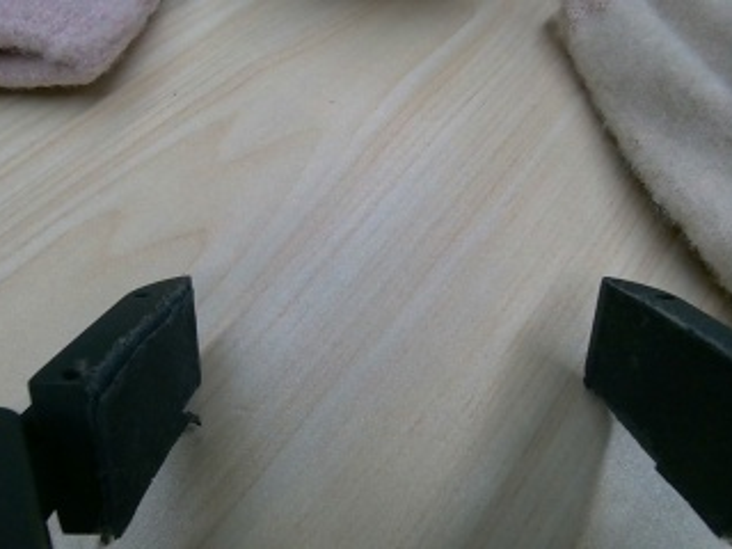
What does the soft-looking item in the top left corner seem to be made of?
Fuzzy fabric
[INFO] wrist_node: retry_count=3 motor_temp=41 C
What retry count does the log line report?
3 retries
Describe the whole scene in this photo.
Two dark gripper jaws reach in from the lower left and right over a pale surface with a streaky wood grain pattern. A fuzzy pinkish-lavender piece of fabric is in the top left corner, and a fuzzy cream or beige one is at the upper right. The middle of the surface, between the jaws, is empty.
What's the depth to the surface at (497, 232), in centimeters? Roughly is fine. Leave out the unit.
12
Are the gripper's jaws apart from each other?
Yes, there is a wide gap between the jaws.
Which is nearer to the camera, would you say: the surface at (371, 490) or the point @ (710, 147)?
surface at (371, 490)
